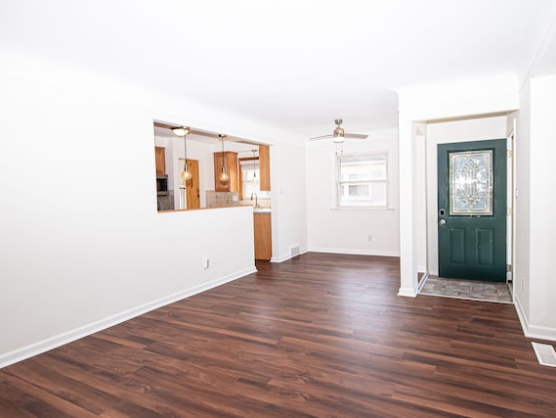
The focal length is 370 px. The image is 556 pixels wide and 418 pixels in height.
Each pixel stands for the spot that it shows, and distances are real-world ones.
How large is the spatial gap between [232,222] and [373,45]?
3.34 m

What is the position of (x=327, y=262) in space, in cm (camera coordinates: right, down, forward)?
(90, 96, 654)

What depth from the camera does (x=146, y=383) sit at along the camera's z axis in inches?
99.9

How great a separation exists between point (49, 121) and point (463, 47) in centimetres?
353

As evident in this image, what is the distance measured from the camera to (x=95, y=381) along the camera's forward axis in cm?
258

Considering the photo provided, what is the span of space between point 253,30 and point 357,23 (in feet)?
2.42

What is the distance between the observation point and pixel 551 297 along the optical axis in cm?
301

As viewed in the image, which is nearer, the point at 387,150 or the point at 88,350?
the point at 88,350

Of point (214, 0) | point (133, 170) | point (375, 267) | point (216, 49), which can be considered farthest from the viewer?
point (375, 267)

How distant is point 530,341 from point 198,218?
3761 mm

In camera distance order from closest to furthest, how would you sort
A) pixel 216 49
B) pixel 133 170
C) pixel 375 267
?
pixel 216 49 → pixel 133 170 → pixel 375 267

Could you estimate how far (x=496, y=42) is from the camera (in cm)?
287

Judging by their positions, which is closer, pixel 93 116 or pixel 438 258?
pixel 93 116

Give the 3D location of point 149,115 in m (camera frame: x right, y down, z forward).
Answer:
(-1.42, -1.04, 4.06)

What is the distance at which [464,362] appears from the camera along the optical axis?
2664mm

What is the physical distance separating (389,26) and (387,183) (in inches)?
188

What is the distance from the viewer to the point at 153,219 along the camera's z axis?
414 cm

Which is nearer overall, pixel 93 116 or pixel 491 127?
pixel 93 116

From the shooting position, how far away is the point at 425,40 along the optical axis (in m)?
2.83

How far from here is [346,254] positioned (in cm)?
741

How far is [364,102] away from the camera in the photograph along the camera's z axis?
471 cm

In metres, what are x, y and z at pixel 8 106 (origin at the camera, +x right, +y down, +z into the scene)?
(-2.10, -0.80, 2.90)

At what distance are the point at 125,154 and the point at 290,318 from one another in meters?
2.40
